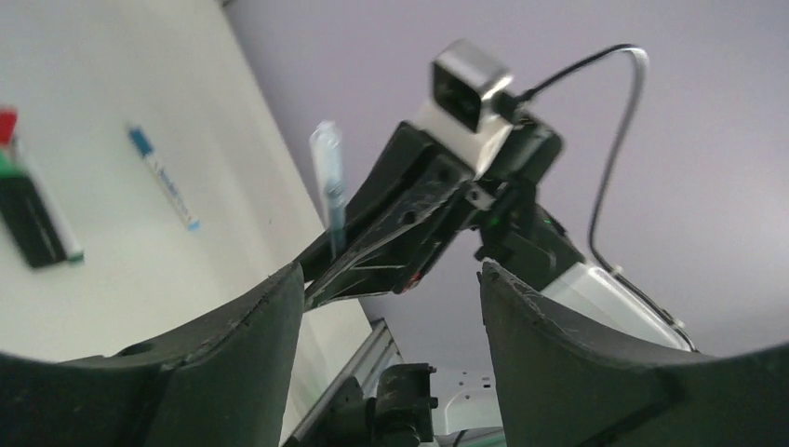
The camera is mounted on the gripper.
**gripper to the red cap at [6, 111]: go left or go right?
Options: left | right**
left

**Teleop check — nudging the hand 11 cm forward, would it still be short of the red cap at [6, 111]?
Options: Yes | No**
Yes

